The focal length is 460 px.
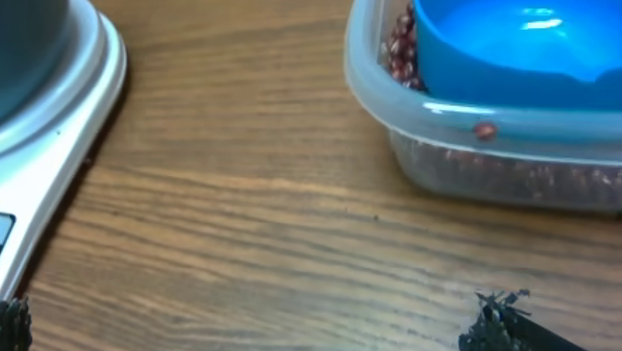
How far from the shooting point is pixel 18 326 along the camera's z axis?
0.284 ft

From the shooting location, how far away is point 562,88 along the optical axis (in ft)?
0.47

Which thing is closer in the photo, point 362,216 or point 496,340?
point 496,340

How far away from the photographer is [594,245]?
0.623 feet

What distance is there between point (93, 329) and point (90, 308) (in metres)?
0.01

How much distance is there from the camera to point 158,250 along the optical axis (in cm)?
21.1

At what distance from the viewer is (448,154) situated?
173mm

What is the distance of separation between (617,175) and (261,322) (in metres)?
0.14

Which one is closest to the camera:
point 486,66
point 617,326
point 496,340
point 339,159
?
point 496,340

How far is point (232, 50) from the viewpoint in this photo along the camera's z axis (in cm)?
28.4

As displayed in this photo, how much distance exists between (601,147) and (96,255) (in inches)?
8.07

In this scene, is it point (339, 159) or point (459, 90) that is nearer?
point (459, 90)

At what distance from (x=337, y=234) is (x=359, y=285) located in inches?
0.96

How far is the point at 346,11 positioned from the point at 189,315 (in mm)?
202

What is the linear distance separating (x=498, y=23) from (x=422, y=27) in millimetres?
61

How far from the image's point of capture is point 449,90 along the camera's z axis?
164mm

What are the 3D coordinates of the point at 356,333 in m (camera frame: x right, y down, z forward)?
(0.017, 0.060, 0.181)

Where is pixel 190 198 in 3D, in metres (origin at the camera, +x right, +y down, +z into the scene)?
(-0.061, 0.011, 0.225)

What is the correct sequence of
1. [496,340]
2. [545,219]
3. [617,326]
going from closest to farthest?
[496,340]
[617,326]
[545,219]

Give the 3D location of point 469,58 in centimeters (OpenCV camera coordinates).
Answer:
(4.9, -3.7, 15.0)

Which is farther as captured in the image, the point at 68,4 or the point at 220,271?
the point at 68,4

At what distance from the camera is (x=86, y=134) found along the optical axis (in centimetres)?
23.7

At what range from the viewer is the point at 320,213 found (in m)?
0.21
